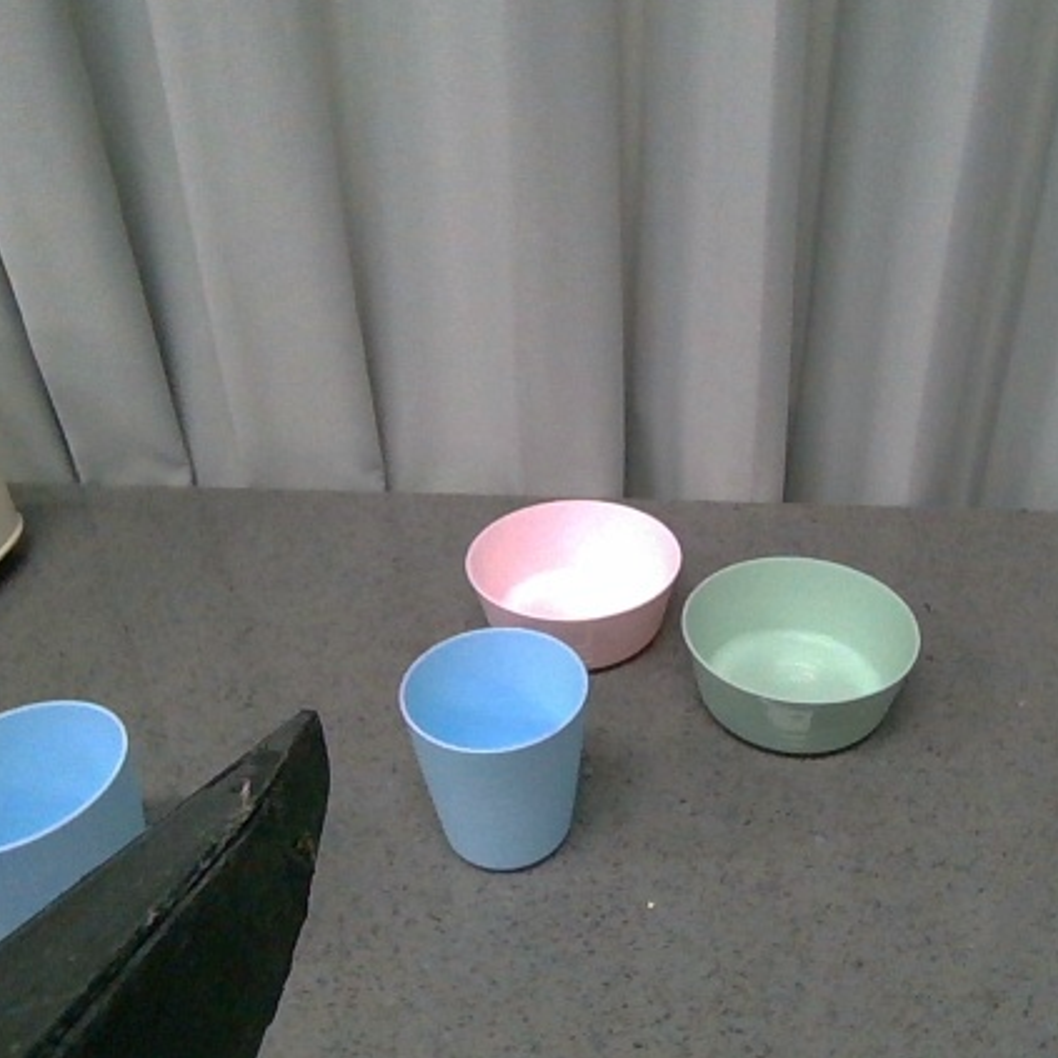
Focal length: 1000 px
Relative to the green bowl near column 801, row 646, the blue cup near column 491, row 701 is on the left in the image.
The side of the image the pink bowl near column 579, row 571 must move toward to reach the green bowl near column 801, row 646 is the right.
